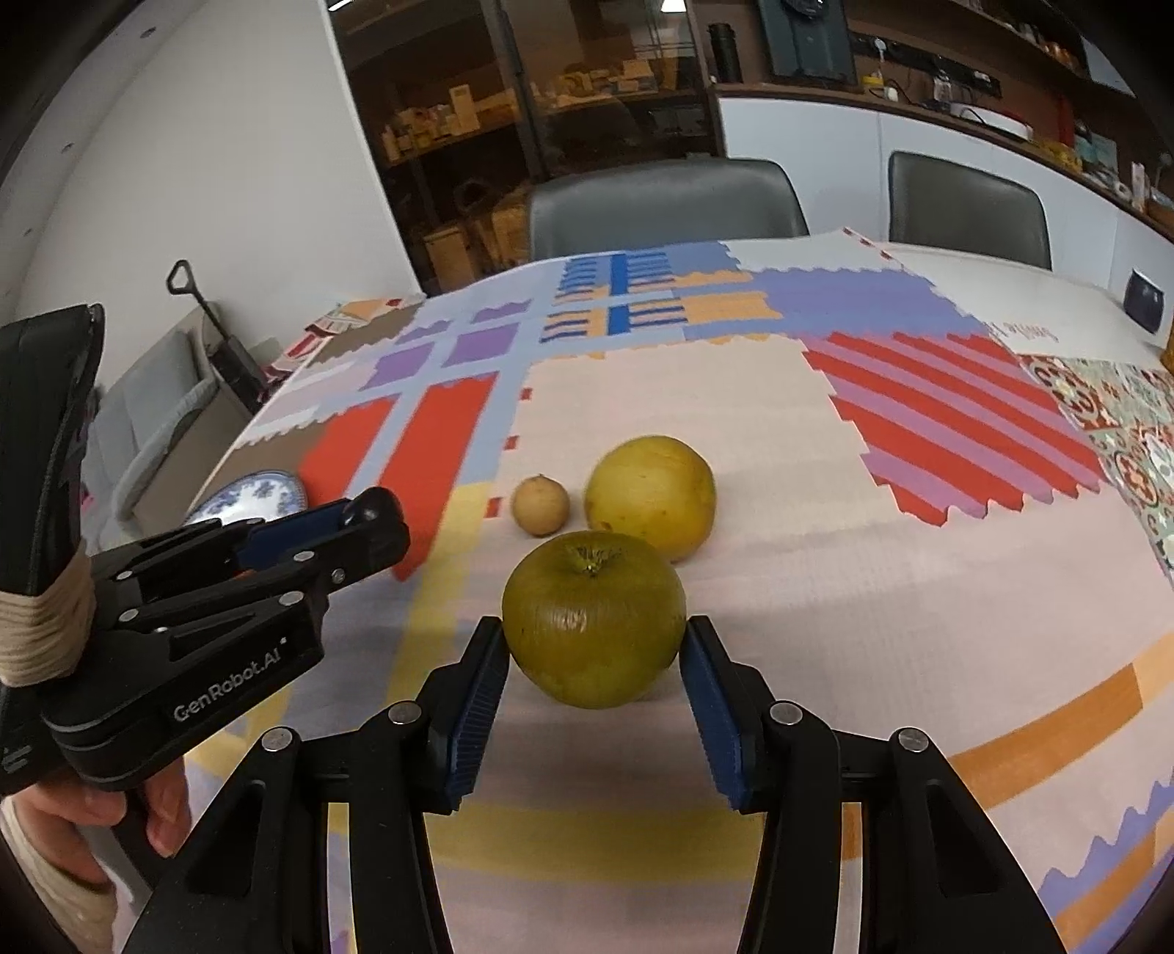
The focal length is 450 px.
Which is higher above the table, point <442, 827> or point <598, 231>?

The one that's higher is point <598, 231>.

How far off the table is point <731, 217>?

Relative to the table, the height of point <731, 217> is 2.1 cm.

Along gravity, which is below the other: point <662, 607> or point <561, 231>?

Of point <662, 607> and point <561, 231>, point <561, 231> is lower.

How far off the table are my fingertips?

The tool tip's height over the table is 3.2 cm.

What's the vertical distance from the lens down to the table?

The lens's height over the table is 15.0 cm.

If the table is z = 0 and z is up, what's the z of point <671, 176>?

Measured up from the table, point <671, 176> is at 8.1 cm.

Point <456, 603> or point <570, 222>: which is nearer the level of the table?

The one that's lower is point <456, 603>.

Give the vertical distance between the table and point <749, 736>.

Point <749, 736> is 6.5 cm above the table.

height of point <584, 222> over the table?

Relative to the table, the height of point <584, 222> is 3.7 cm.

